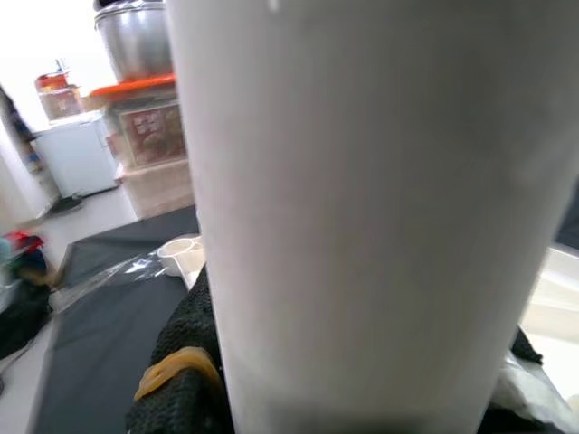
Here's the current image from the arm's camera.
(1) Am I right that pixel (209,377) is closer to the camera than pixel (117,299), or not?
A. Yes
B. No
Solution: A. Yes
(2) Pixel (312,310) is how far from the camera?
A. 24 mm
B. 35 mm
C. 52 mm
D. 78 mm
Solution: C. 52 mm
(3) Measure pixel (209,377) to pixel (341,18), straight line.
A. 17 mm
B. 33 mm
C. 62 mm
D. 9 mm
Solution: C. 62 mm
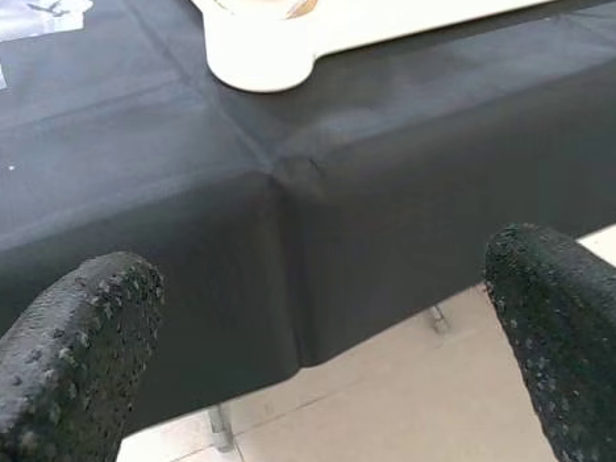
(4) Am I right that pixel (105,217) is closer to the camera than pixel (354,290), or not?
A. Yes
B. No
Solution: A. Yes
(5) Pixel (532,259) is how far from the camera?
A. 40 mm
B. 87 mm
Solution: B. 87 mm
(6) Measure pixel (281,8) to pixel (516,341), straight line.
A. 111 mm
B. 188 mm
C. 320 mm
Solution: B. 188 mm
